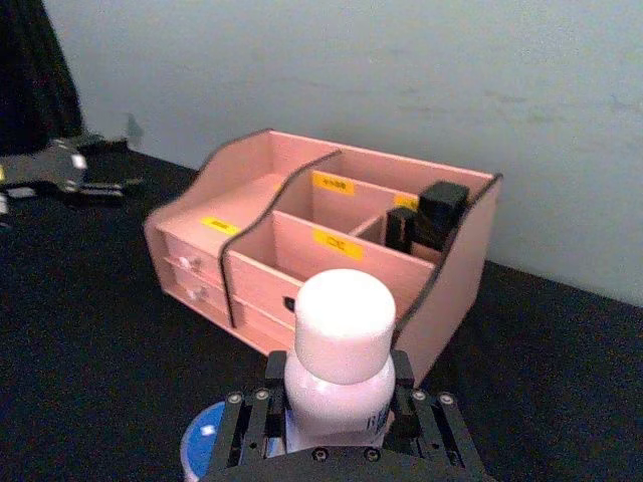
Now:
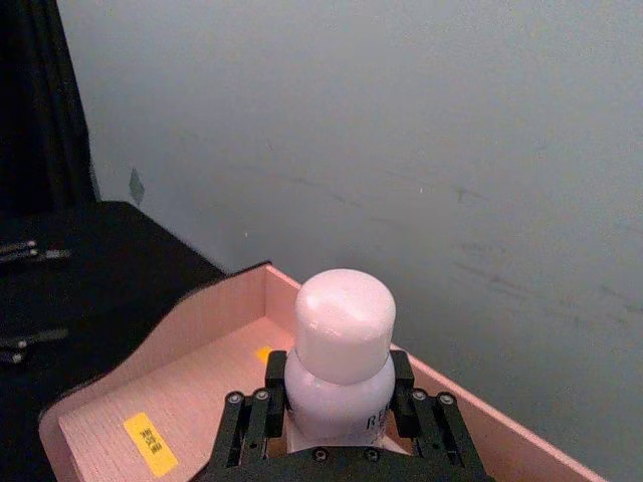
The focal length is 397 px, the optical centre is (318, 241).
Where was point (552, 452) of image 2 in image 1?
[458, 171]
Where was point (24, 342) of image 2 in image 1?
[119, 186]
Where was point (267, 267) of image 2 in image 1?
[270, 132]
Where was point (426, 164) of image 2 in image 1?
[370, 39]
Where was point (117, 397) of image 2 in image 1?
[188, 213]
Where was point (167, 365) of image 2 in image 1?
[214, 199]
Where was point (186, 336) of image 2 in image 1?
[224, 179]
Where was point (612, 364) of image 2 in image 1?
[500, 143]
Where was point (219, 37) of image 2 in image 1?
out of view
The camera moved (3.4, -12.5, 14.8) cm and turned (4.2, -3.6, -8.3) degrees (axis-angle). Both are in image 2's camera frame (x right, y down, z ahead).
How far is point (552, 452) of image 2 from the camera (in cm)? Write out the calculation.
In image 1: (458, 171)
Lens distortion: small
With the camera's turn undone = (458, 171) rotated by (-4.2, 3.6, 8.3) degrees = (492, 222)
Parallax in y = 222 - 452 = -230 px
Pixels from centre = 222 - 241 = -19 px
Depth = (focal length * move down - pixels from centre * move ahead) / parallax = (397 * (-12.5) - (-19) * 14.8) / (-230) = (-4962.5 - (-281.2)) / (-230) = -4681.3 / (-230) = 20.4 cm
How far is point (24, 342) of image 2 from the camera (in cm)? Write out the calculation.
In image 1: (119, 186)
Lens distortion: small
With the camera's turn undone = (119, 186) rotated by (-4.2, 3.6, 8.3) degrees = (158, 191)
Parallax in y = 191 - 342 = -151 px
Pixels from centre = 191 - 241 = -50 px
Depth = (focal length * move down - pixels from centre * move ahead) / parallax = (397 * (-12.5) - (-50) * 14.8) / (-151) = (-4962.5 - (-740)) / (-151) = -4222.5 / (-151) = 28.0 cm
